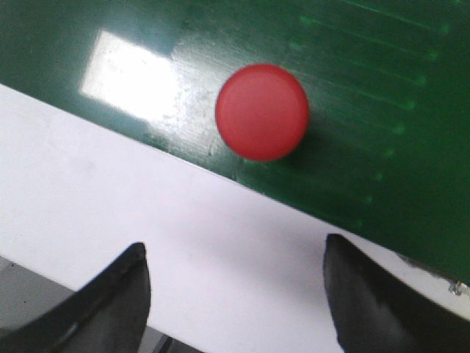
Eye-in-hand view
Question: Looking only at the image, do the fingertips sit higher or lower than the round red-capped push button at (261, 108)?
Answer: Lower.

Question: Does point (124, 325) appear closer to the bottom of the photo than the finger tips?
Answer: Yes.

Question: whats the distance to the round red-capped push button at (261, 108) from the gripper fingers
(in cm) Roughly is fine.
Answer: 5 cm.

